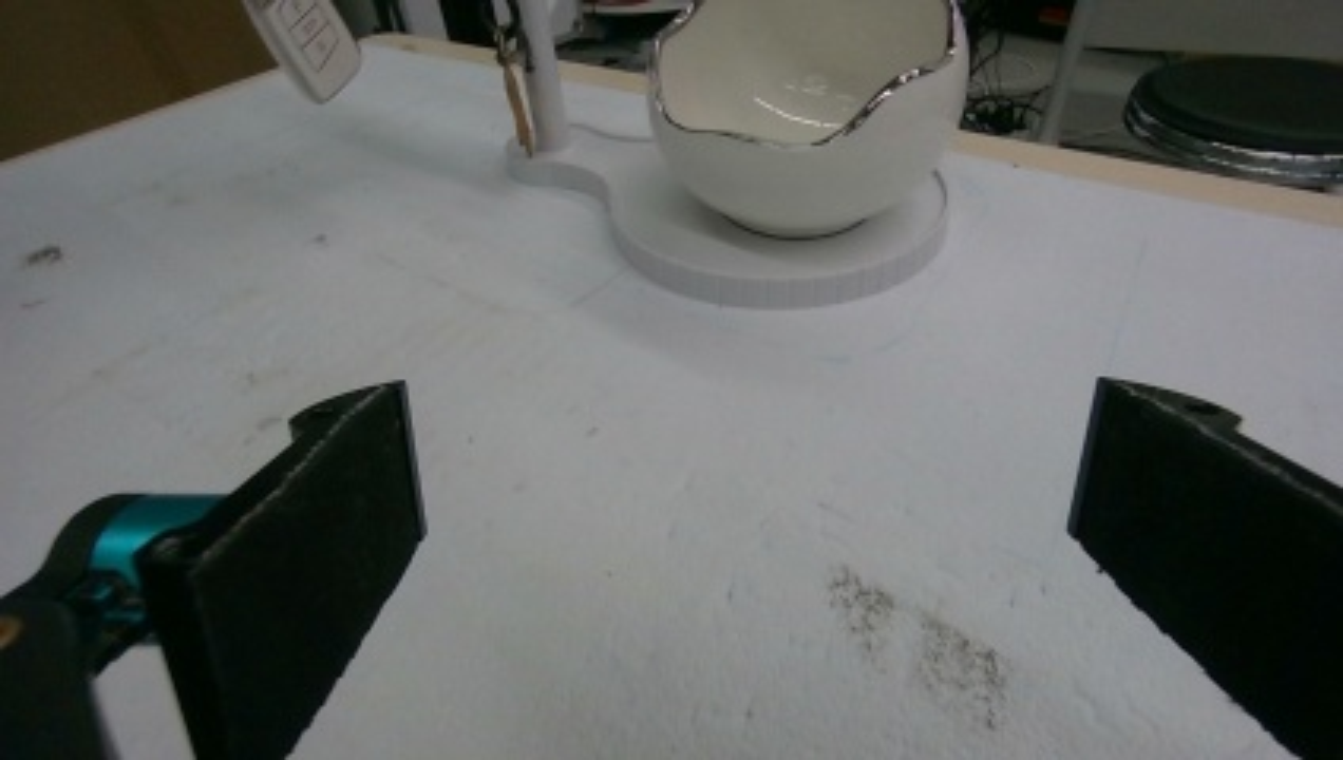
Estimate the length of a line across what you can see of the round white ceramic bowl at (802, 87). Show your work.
Real size ≈ 12.2 cm
Edges: (650, 118), (958, 118)
Apparent size = 958 - 650 = 308 px
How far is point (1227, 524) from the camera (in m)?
0.07
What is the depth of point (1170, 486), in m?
0.08
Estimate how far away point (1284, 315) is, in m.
0.27
